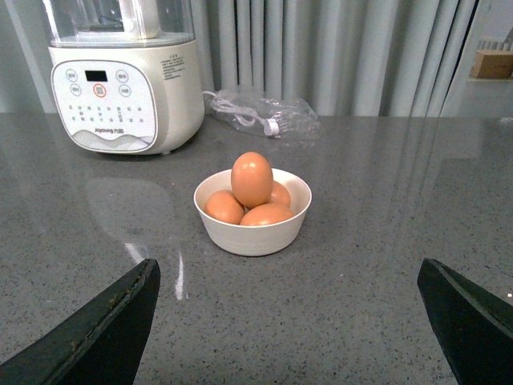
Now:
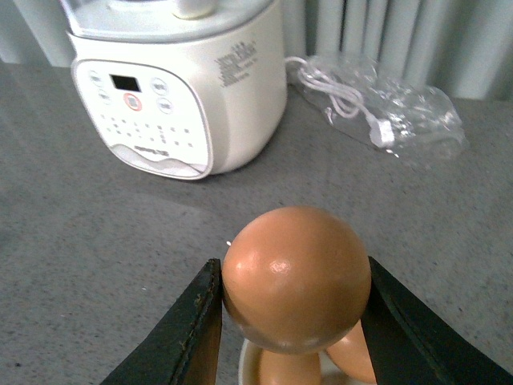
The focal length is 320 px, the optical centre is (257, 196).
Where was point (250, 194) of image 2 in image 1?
[185, 162]
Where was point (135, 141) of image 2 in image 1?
[96, 124]
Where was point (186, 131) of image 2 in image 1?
[139, 109]
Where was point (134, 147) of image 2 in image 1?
[94, 130]
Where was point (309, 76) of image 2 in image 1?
[219, 104]
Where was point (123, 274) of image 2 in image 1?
[92, 206]
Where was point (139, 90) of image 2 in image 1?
[106, 80]
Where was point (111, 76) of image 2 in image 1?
[85, 71]
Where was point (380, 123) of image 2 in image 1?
[269, 120]
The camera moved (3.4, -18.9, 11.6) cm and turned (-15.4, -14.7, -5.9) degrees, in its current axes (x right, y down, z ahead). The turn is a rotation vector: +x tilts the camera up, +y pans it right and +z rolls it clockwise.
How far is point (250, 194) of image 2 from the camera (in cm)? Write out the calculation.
Match in image 1: (185, 162)
Lens distortion: small
With the camera's turn undone = (185, 162) rotated by (15.4, 14.7, 5.9) degrees = (275, 68)
Shift in y = 68 - 194 = -126 px
Pixels from centre = 68 - 196 = -128 px
Depth = (focal length × move down - pixels from centre × move ahead) / shift = (320 × (-18.9) - (-128) × 11.6) / (-126) = (-6048 - (-1484.8)) / (-126) = -4563.2 / (-126) = 36.2 cm
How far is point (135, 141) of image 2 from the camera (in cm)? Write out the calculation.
Match in image 1: (96, 124)
Lens distortion: small
With the camera's turn undone = (96, 124) rotated by (15.4, 14.7, 5.9) degrees = (191, 24)
Shift in y = 24 - 141 = -117 px
Pixels from centre = 24 - 196 = -172 px
Depth = (focal length × move down - pixels from centre × move ahead) / shift = (320 × (-18.9) - (-172) × 11.6) / (-117) = (-6048 - (-1995.2)) / (-117) = -4052.8 / (-117) = 34.6 cm
